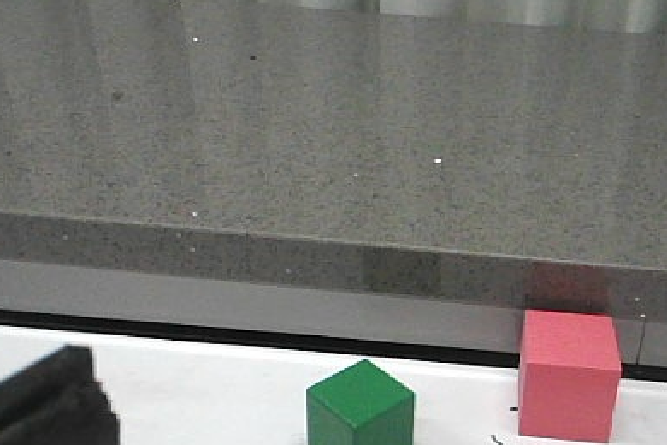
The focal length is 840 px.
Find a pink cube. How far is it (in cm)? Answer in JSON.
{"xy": [568, 379], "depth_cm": 52.6}
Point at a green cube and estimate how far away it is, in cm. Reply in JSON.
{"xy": [360, 409], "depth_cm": 49.2}
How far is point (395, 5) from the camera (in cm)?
115.2
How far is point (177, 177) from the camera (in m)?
0.653
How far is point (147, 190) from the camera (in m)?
0.630
